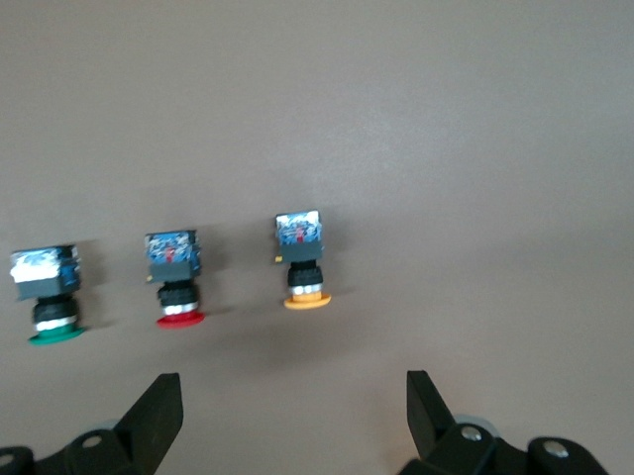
The camera is separated from the point at (224,450) by 14 in.
Taking depth into account, the point at (279,136) and the point at (199,59) are 4 in apart.
The camera sees the point at (279,136) at a depth of 13 in.
The point at (244,47) and the point at (169,297) sit about 8 in from each other.
From the look of it, the point at (199,59) is 12 in from the camera.
Measured from the camera, the point at (169,297) is 12 in away.
